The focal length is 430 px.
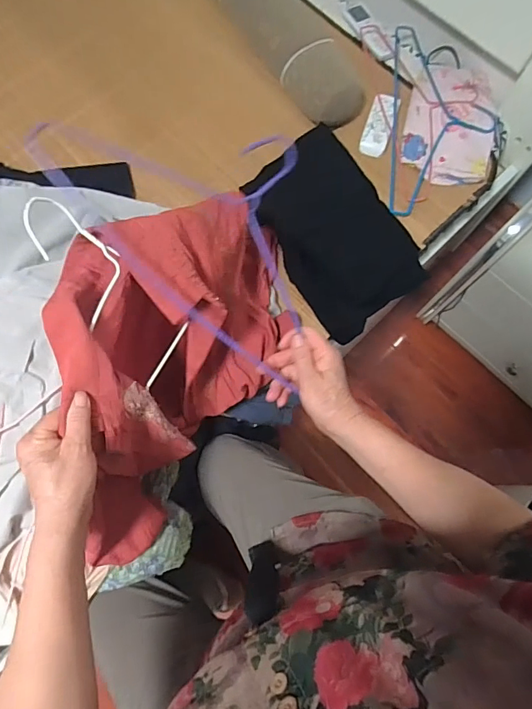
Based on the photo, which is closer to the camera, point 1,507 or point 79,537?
point 79,537

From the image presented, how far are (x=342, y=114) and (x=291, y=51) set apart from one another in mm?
173

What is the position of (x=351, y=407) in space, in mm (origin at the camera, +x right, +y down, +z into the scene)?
(92, 58, 468)

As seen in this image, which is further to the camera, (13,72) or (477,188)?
(13,72)

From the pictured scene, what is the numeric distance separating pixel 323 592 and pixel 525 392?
0.887 meters

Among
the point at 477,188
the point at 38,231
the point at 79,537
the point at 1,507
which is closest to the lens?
the point at 79,537

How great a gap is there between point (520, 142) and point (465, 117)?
0.132 m

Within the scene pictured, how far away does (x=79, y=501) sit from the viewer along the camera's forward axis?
1.287ft

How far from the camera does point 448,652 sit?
248 mm

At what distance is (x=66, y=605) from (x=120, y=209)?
61.5cm

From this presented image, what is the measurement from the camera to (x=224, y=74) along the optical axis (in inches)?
35.78

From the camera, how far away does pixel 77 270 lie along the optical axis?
0.485m

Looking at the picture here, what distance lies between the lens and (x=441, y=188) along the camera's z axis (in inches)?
32.11

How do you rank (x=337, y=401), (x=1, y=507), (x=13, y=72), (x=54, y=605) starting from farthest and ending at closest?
(x=13, y=72) > (x=1, y=507) > (x=337, y=401) > (x=54, y=605)

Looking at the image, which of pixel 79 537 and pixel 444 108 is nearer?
pixel 79 537

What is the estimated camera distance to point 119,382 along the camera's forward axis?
46.0 cm

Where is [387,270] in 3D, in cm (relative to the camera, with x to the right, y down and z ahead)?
(21.5, -14.9, 76.5)

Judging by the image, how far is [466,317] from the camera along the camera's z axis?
100.3 cm

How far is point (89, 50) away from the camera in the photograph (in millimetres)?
927

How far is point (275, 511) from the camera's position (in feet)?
1.901

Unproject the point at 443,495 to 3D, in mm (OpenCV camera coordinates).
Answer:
(173, 137, 421)

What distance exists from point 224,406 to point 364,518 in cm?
25.2

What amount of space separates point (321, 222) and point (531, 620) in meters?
0.698
